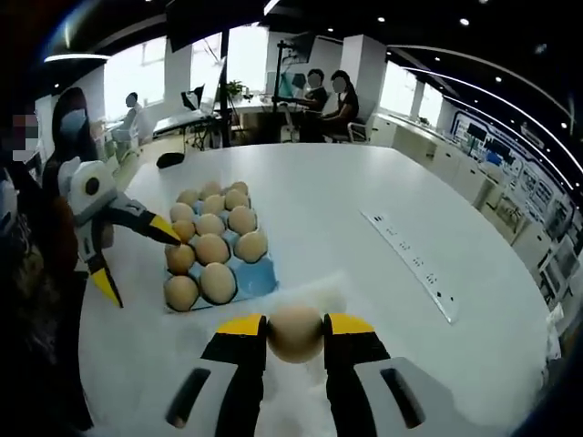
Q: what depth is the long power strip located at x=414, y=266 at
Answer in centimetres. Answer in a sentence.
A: The depth of the long power strip located at x=414, y=266 is 29.0 centimetres.
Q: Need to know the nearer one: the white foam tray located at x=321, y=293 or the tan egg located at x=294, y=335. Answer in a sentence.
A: Checking the white foam tray located at x=321, y=293 against the tan egg located at x=294, y=335, the one with less depth is the tan egg.
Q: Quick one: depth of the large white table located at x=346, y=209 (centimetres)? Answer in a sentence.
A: In camera coordinates, the large white table located at x=346, y=209 has a depth of 39.6 centimetres.
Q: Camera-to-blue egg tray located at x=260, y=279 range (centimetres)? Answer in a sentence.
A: The z-distance from the camera to the blue egg tray located at x=260, y=279 is 22.5 centimetres.
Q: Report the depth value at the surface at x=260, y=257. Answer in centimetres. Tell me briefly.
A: The surface at x=260, y=257 is at a depth of 24.0 centimetres.
